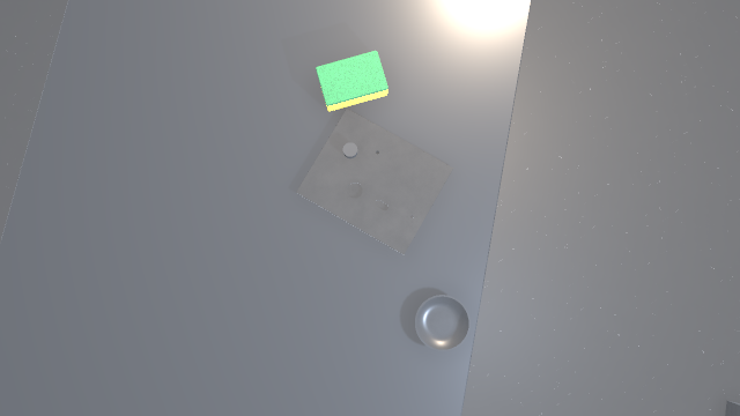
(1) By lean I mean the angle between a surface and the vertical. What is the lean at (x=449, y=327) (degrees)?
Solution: ~89 degrees.
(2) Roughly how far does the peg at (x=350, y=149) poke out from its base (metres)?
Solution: ~0.015 m.
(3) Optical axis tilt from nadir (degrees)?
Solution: ~7 degrees.
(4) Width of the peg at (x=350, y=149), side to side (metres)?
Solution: ~0.025 m.
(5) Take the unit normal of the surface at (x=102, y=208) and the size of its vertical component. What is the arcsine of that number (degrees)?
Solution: ~90 degrees.
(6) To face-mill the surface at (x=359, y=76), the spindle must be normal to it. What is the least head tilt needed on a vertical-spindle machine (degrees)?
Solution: ~0 degrees.
